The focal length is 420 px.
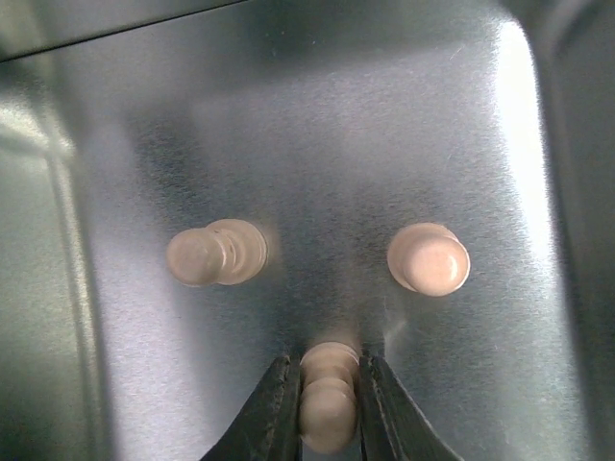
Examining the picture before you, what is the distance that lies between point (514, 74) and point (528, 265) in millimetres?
45

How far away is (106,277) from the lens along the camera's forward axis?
114mm

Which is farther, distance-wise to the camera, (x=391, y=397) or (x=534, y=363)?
(x=534, y=363)

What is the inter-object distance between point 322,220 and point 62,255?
0.073 meters

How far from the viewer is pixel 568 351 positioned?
9.4 cm

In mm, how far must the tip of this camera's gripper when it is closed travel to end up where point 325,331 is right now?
12

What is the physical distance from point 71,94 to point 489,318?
0.123m

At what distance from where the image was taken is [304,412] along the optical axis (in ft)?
0.275

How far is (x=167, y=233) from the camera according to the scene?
11.1 centimetres

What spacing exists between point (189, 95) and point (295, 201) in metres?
0.040

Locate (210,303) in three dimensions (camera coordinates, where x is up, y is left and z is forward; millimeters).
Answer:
(-19, 25, 109)

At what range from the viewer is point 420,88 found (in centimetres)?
9.9

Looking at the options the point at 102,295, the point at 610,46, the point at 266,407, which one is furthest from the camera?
the point at 102,295

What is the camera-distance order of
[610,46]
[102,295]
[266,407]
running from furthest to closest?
[102,295]
[610,46]
[266,407]

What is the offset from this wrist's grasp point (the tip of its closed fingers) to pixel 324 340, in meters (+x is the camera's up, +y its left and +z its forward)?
(0.007, 0.001, 0.009)

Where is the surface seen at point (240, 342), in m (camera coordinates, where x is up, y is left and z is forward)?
(-0.029, 0.017, 0.108)

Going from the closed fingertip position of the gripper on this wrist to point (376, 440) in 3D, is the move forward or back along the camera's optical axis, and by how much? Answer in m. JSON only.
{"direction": "back", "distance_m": 0.037}

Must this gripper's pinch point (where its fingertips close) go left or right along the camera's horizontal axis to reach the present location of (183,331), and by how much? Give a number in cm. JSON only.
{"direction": "left", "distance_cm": 3.8}

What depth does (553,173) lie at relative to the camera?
0.094 meters

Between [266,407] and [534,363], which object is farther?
[534,363]

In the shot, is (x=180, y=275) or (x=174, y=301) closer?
(x=180, y=275)

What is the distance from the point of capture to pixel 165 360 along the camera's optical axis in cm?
11.1

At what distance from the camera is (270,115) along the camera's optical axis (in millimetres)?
106

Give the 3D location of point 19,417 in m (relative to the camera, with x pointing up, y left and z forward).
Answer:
(-0.053, 0.081, 0.119)

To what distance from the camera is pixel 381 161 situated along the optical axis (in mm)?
101

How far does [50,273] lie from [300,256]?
0.071 meters

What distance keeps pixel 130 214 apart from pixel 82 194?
15 millimetres
